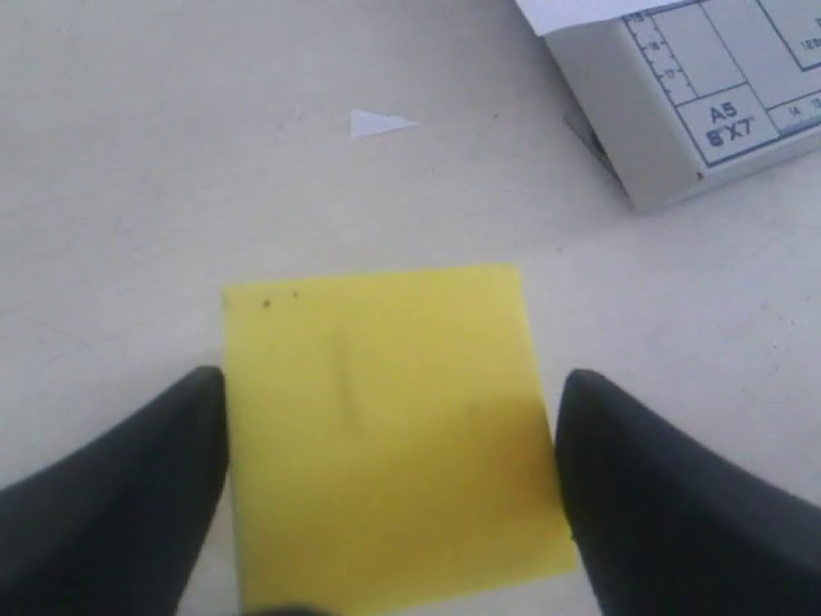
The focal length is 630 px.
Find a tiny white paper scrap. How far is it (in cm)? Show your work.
Pixel: (380, 123)
Edge pixels: (350, 123), (418, 123)
Size in pixels = 418 - 350 = 68 px
True size ≈ 2.1 cm
Distance = focal length · true size / size in pixels = 630 · 2.1 / 68 = 19.5 cm
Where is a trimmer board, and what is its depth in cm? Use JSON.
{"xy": [666, 128], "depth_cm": 17.5}
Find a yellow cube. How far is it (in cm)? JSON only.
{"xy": [385, 424], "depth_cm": 11.5}
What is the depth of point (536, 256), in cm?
19.1
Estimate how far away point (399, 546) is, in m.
0.110
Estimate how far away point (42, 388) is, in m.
0.158
